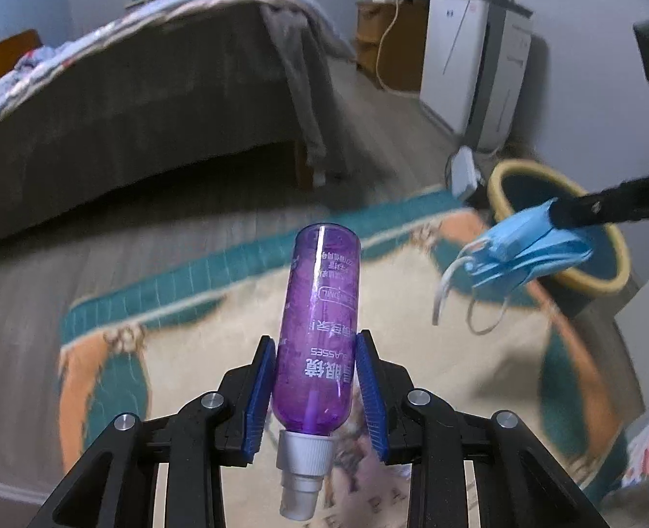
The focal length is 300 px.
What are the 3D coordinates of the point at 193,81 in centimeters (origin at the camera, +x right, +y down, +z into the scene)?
(-27.0, -38.1, 49.7)

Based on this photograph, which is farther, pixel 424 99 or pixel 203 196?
pixel 424 99

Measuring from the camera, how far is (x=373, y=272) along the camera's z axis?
286 millimetres

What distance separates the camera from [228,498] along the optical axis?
0.159 meters

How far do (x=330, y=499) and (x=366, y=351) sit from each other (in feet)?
0.477

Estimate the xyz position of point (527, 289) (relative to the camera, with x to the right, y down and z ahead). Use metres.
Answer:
(0.214, 0.026, 0.263)

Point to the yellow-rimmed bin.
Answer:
(608, 283)

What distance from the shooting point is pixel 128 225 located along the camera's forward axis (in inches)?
26.80

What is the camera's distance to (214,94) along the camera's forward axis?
52.3 centimetres

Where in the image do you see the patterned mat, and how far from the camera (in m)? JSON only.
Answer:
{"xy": [487, 385], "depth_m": 0.211}

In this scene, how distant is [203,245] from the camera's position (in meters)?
0.631

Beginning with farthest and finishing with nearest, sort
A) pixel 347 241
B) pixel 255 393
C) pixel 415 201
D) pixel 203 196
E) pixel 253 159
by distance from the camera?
pixel 253 159, pixel 203 196, pixel 415 201, pixel 347 241, pixel 255 393

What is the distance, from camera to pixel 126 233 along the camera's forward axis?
0.662 meters

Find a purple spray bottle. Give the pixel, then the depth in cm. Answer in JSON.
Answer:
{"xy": [319, 327], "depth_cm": 11.1}

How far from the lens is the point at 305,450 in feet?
0.287

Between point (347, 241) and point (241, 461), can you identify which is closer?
point (241, 461)

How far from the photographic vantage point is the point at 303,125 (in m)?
0.547

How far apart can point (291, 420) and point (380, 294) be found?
0.188 m

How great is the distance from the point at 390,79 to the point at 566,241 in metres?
1.508
